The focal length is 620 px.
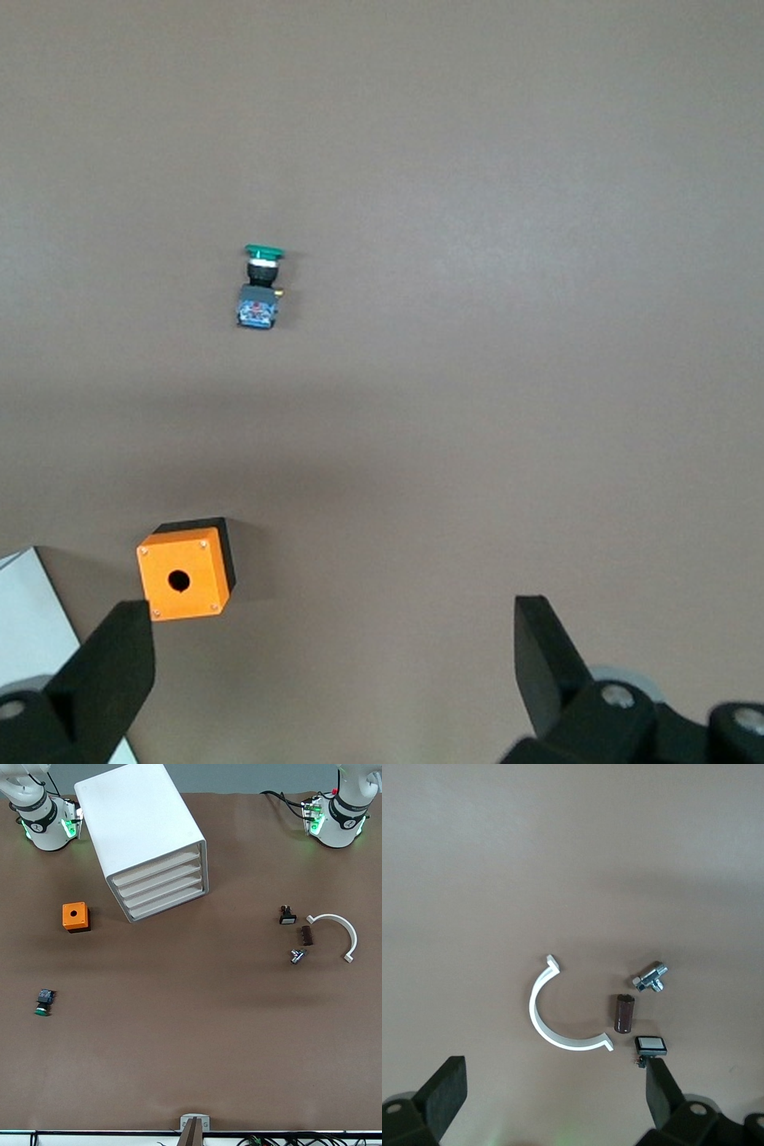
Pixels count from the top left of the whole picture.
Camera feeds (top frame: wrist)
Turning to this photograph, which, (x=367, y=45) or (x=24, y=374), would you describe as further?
(x=24, y=374)

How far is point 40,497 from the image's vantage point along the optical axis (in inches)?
25.45

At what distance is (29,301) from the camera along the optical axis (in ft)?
2.03

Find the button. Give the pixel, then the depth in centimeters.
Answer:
[262,287], 60.2 centimeters

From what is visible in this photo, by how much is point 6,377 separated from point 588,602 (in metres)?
0.65

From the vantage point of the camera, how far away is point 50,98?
592 millimetres

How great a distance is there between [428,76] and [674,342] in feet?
1.16

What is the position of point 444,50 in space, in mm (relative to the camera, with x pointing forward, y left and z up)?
(580, -59, 313)

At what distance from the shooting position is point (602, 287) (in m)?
0.61

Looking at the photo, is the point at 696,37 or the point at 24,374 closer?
the point at 696,37

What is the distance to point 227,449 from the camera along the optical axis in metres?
0.64

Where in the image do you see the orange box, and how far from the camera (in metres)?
(184, 571), 0.589 metres

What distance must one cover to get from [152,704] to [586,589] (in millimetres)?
495

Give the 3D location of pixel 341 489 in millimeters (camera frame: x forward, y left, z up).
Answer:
(641, 42, -112)

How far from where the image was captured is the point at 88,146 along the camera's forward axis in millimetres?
598

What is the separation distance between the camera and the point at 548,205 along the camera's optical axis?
0.60 metres

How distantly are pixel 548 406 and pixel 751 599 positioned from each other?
0.30m

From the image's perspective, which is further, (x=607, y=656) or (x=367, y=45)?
(x=607, y=656)

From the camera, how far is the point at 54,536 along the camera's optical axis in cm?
65.2
